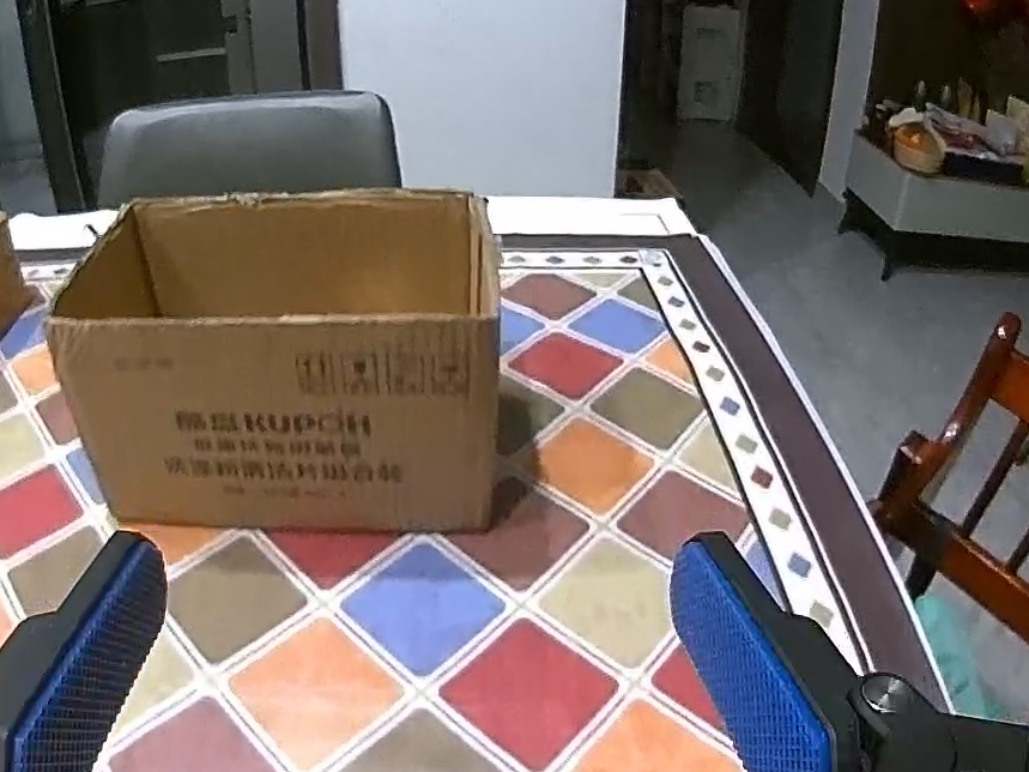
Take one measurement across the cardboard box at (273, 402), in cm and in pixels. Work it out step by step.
Actual size ~ 20.8 cm
Edges: (273, 193), (273, 529)
Apparent size = 529 - 193 = 336 px
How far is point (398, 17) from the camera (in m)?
1.418
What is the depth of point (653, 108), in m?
3.489
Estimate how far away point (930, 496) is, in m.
0.509
